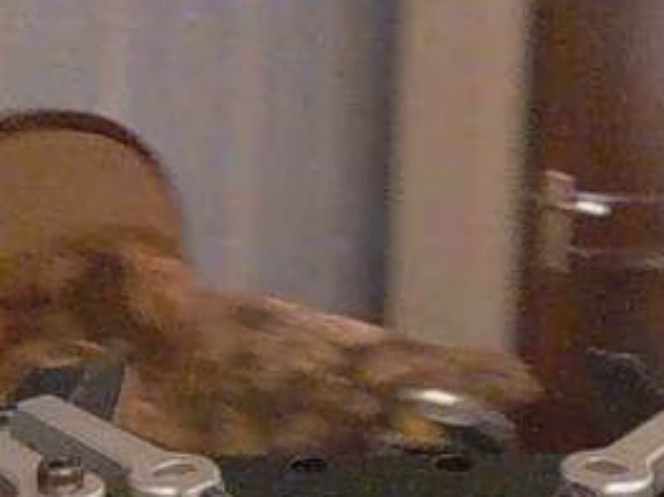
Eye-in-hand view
From the lens, pixel [316, 107] is about 3.30 m away.
Pixel [374, 374] appears at a camera distance of 1.62 m.
The image puts pixel [261, 344] at a depth of 1.84 m.
The extra depth of pixel [114, 198] over pixel [69, 273] is 0.29 m.
